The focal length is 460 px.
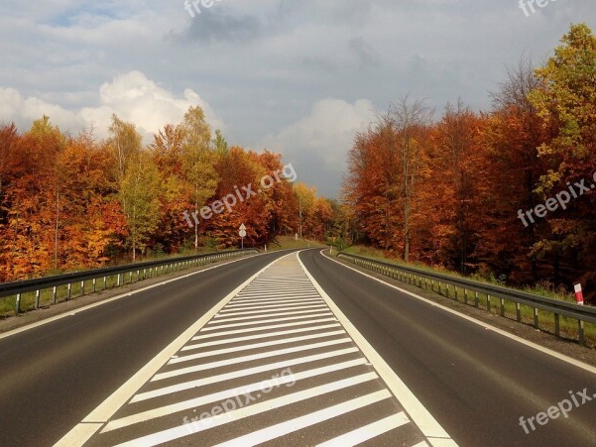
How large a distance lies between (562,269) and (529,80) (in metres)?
11.5

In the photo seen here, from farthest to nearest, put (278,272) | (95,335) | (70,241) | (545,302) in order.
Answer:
(70,241)
(278,272)
(545,302)
(95,335)

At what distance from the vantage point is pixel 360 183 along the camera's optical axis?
2226 inches

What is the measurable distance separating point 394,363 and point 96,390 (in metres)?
4.38

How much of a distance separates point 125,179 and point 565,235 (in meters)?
35.0

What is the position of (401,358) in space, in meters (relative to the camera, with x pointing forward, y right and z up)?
(7.63, 1.68, -2.22)

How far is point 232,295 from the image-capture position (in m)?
16.4

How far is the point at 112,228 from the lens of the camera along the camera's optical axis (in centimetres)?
4021

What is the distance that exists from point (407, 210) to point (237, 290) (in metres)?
26.8

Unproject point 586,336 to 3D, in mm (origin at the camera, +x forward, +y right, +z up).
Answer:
(10511, 6317, -2488)

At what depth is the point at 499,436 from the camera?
4546mm

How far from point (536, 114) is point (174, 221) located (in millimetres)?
40750

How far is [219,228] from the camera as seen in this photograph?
212 feet

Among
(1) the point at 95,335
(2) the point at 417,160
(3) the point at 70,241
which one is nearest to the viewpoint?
(1) the point at 95,335

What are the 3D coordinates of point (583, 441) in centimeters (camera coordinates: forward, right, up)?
(454, 270, -207)

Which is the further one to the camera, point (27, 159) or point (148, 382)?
point (27, 159)

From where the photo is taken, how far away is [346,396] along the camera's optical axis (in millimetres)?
5518

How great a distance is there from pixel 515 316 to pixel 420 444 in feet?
33.5

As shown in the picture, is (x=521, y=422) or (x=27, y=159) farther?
(x=27, y=159)

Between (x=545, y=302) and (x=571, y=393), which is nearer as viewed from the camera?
(x=571, y=393)

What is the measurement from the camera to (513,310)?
14705mm

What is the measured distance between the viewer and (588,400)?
5.85 meters

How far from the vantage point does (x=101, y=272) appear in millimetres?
17974
